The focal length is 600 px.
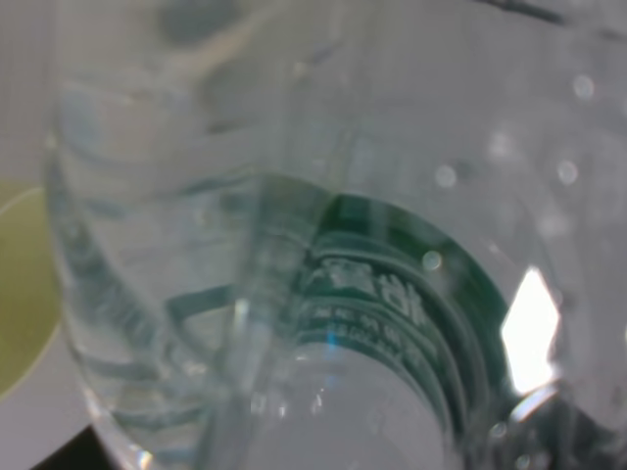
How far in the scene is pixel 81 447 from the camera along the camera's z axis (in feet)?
0.273

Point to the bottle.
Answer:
(372, 284)
